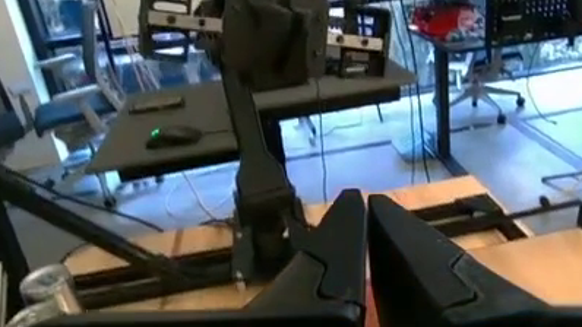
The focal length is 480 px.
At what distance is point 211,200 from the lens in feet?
9.048

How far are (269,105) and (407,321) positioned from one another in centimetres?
104.0

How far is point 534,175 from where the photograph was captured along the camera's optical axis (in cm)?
247.0

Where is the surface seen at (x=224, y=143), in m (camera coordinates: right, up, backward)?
(-0.149, 0.047, -1.097)

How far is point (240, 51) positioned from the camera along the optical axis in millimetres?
318

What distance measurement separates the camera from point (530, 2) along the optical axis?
210.3 centimetres

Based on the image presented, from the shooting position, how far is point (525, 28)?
2153 mm

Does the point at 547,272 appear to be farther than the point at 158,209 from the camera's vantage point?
No

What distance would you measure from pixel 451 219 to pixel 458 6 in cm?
206.1

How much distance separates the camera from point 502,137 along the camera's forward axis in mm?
2946

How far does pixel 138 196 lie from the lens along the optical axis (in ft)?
9.745

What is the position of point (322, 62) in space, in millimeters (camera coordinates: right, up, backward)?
(23, 73, -336)

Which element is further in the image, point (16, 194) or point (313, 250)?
point (16, 194)

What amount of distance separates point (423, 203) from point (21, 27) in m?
3.362

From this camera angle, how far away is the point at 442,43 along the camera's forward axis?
238.9 centimetres

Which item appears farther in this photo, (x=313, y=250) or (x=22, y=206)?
(x=22, y=206)

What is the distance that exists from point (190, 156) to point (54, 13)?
115.34 inches

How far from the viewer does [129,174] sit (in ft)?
3.643

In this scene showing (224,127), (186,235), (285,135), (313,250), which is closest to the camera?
(313,250)

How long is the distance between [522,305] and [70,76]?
3573 millimetres

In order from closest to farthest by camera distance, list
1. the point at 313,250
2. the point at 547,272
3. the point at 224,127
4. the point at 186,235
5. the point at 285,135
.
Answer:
the point at 313,250
the point at 547,272
the point at 186,235
the point at 224,127
the point at 285,135

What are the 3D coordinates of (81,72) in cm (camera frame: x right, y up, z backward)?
(-140.0, 61.9, -325.8)

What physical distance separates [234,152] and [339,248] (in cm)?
102.2
